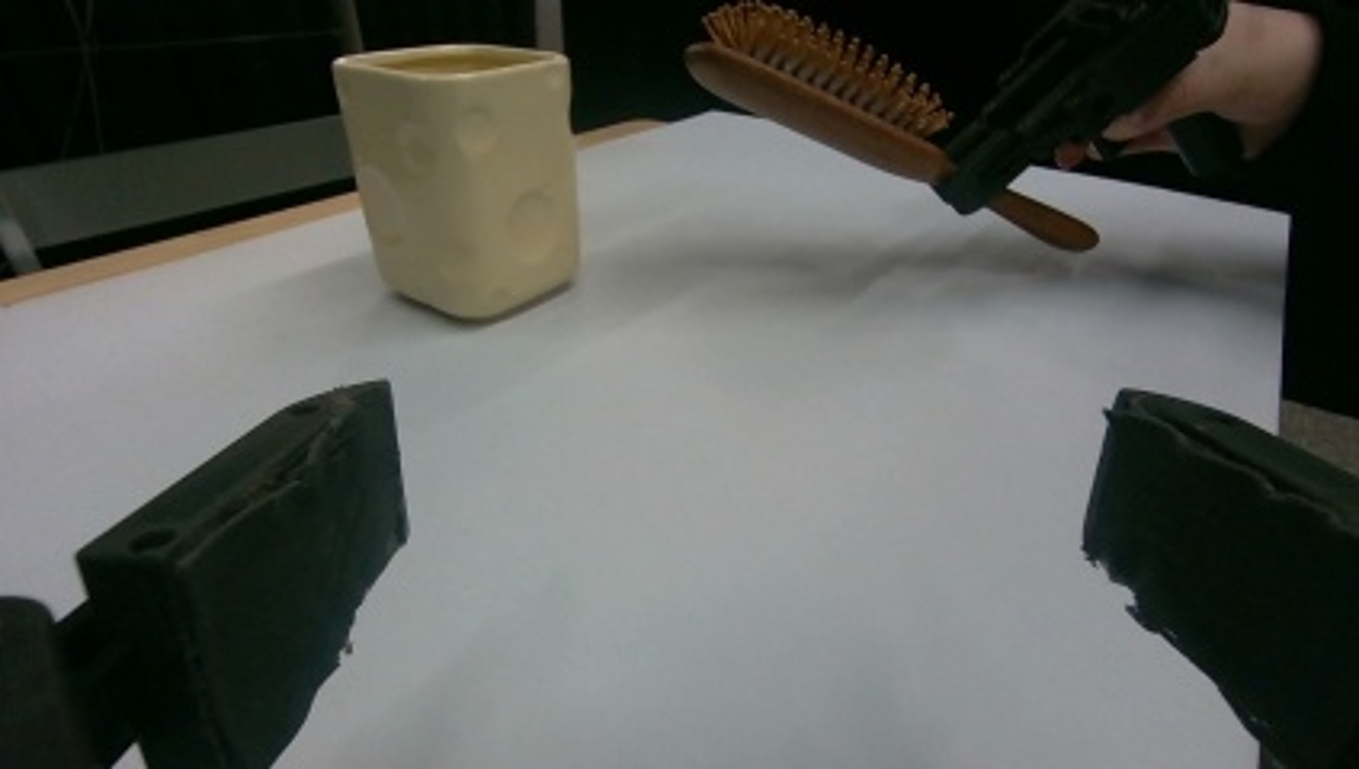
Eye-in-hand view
Q: To end up at the wooden hairbrush, should the cup be nudged left or right?
A: right
Q: quick one: does the bristle move right or left to get to the cup?
A: left
Q: Does the cup have a width below 2 in?
A: Nope.
